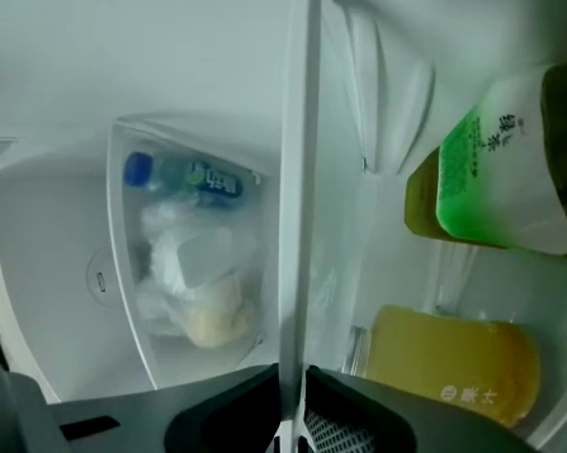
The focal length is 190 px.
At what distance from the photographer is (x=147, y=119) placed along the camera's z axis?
0.16 metres

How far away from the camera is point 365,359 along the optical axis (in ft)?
0.37

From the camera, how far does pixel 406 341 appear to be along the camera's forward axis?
4.02 inches

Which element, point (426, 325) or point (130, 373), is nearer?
point (426, 325)

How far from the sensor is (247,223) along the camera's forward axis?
370mm

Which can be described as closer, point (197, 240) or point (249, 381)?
point (249, 381)

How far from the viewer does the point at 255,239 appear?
39.6cm

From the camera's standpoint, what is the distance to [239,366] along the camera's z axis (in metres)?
0.33

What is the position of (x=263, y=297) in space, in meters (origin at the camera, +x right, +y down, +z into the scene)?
(-0.048, 0.161, 0.417)

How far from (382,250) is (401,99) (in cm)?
26.0

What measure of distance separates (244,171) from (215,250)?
0.498 feet

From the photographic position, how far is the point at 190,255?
248 mm

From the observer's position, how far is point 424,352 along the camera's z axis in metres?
0.09

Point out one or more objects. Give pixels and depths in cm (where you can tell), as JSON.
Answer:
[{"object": "yellow bottle", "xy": [463, 367], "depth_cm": 7.3}, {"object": "shelf", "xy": [301, 169]}, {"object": "green tea bottle", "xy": [525, 164]}]

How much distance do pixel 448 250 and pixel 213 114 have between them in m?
0.36

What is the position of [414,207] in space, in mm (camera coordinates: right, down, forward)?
(143, -26, 189)

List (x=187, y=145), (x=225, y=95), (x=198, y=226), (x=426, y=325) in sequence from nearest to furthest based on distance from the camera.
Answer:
1. (x=426, y=325)
2. (x=225, y=95)
3. (x=187, y=145)
4. (x=198, y=226)

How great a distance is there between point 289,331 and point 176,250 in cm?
20.6
